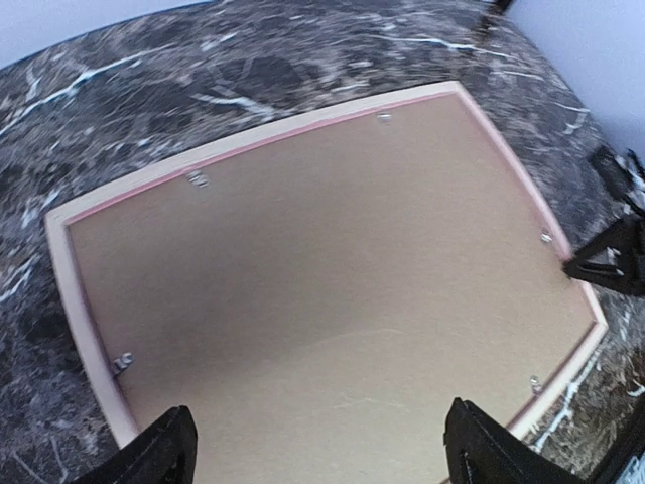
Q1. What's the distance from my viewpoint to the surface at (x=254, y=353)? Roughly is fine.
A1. It's 23 cm away.

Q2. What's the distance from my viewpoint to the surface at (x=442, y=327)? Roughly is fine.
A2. It's 26 cm away.

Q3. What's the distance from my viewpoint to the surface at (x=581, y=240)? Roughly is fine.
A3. It's 33 cm away.

